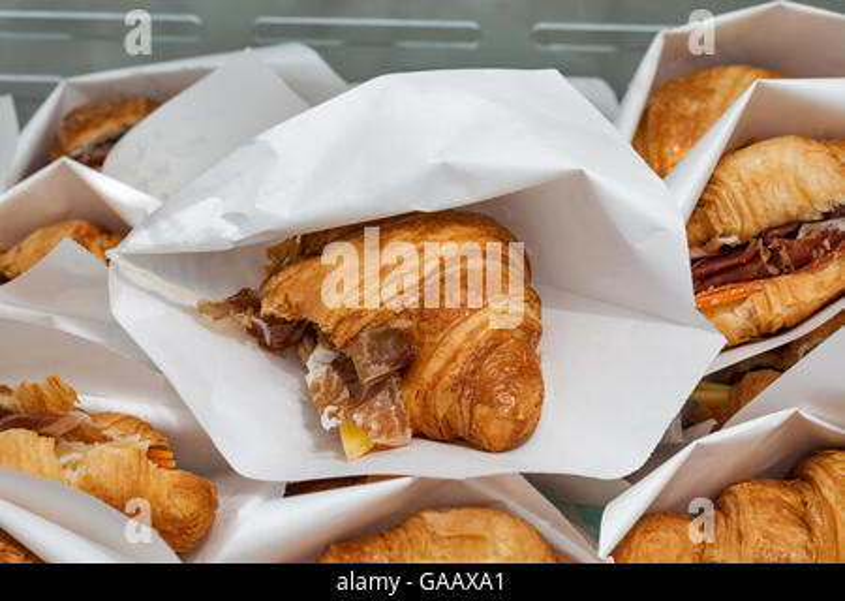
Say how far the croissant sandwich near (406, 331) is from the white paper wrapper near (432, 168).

6.0 cm

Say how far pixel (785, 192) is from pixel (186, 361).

24.1 cm

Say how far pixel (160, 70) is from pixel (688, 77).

24.9 cm

